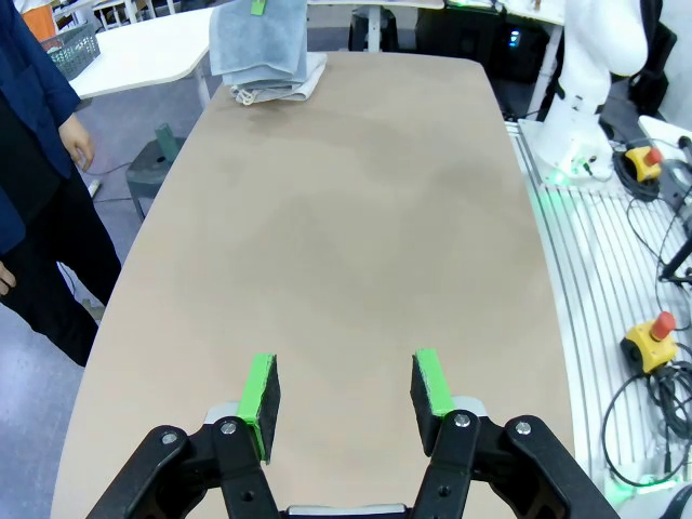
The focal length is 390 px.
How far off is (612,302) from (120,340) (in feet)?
2.645

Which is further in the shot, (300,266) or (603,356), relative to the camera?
(603,356)

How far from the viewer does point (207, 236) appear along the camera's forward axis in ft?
1.762

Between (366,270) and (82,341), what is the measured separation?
2.980 feet

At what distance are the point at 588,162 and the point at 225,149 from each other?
76.8 centimetres

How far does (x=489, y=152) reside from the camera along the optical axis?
627 millimetres

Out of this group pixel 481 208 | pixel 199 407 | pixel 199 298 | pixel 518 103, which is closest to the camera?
pixel 199 407

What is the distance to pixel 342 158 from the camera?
0.620 metres

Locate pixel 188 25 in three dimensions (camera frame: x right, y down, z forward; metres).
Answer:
(-0.534, -0.825, 1.089)

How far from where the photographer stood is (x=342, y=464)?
0.363 m

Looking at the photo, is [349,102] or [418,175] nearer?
[418,175]

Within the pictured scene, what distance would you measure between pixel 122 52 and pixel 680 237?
171.3 cm

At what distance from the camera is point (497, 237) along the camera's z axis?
1.712ft

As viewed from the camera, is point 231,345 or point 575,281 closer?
point 231,345

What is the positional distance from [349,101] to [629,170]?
2.359 feet

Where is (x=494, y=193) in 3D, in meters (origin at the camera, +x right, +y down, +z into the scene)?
(0.232, -0.114, 0.570)

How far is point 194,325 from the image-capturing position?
45.6 cm

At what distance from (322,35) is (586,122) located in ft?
9.021

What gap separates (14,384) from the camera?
1.269m

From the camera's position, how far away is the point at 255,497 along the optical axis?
75 millimetres

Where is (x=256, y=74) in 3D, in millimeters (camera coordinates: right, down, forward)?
(-159, -349, 641)

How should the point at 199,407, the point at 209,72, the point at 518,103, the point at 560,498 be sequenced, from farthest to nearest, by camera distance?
the point at 209,72, the point at 518,103, the point at 199,407, the point at 560,498

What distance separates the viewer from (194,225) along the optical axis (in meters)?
0.550
